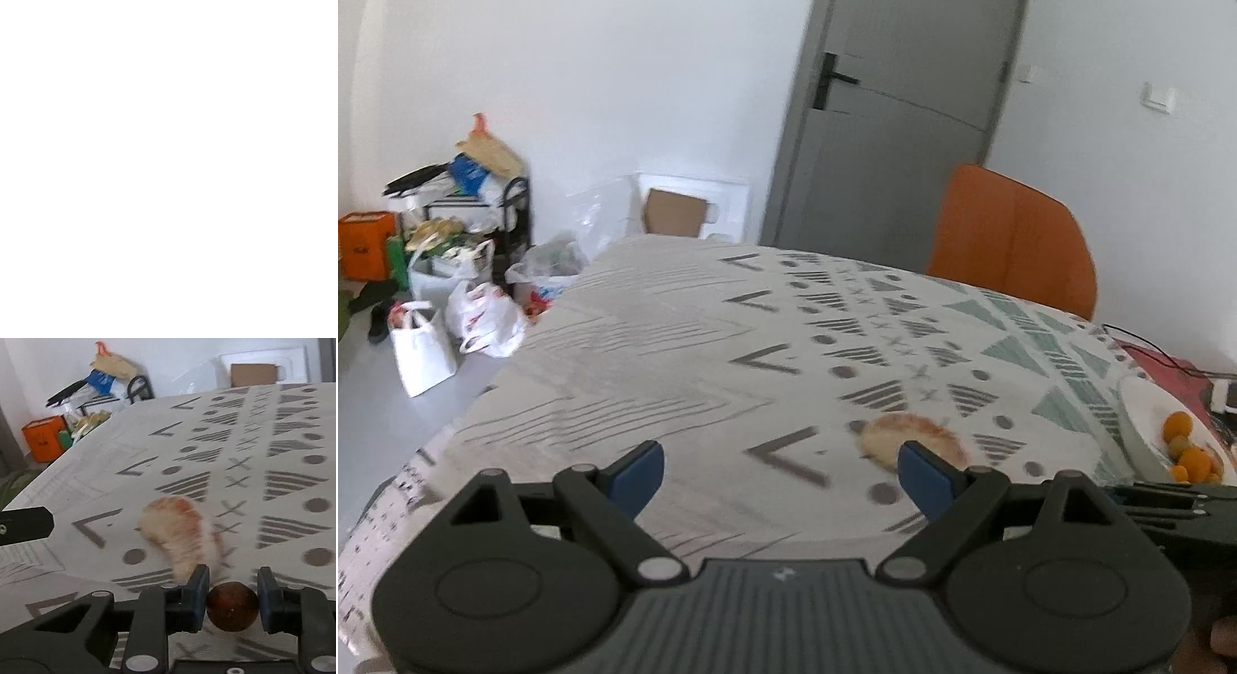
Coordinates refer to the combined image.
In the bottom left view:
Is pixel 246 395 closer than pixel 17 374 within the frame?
Yes

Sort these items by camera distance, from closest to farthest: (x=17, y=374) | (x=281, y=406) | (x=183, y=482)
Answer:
(x=183, y=482) < (x=281, y=406) < (x=17, y=374)

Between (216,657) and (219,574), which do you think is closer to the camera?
(216,657)

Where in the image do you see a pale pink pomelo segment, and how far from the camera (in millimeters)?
(180, 531), 209 millimeters

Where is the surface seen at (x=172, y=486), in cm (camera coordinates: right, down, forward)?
(0.4, -1.6, 27.2)

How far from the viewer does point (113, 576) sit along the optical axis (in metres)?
0.219

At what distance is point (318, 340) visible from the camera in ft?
4.157

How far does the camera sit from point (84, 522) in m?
0.275

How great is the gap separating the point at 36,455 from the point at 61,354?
895 mm

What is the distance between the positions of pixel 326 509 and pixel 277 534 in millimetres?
40

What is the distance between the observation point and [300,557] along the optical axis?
0.581 feet

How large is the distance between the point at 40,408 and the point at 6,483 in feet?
2.324

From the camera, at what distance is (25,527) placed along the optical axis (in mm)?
172

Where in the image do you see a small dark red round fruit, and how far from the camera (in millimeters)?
(231, 606), 117 millimeters

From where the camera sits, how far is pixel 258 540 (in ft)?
0.658

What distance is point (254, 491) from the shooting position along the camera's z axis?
23.9cm

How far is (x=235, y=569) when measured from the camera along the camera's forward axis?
18.8 centimetres

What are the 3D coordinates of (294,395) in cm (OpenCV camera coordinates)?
(15.9, -14.5, 36.8)

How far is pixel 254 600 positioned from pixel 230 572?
2.78 inches
